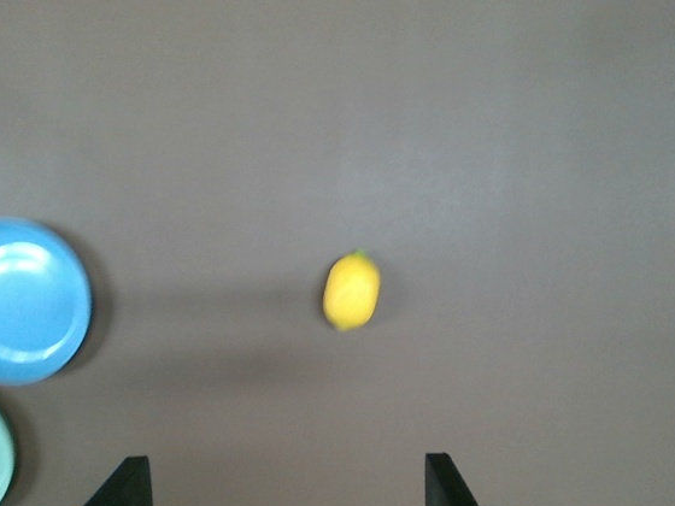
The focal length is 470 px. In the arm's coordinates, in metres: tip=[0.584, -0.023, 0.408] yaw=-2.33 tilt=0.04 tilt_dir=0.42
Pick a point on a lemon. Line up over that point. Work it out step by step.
Lemon: pixel (350, 298)
Going straight down, the gripper lands at: (322, 306)
Gap right in the image ≈ 0.032 m
Gap up in the image ≈ 0.017 m
Image right, in the arm's axes = (cos(yaw), sin(yaw)) = (cos(-2.33), sin(-2.33)) = (-0.688, -0.725)
Image up, in the arm's axes = (-sin(yaw), cos(yaw)) = (0.725, -0.688)
Move = gap right × image right + gap up × image up = 0.032 × (-0.688, -0.725) + 0.017 × (0.725, -0.688) = (-0.010, -0.035) m
Target = tip + move = (0.584, -0.023) + (-0.010, -0.035) = (0.574, -0.058) m
Length of the move = √((-0.010)² + (-0.035)²) = 0.036 m
Already lined up (within 0.02 m)? 0.036 ≥ 0.02, so no
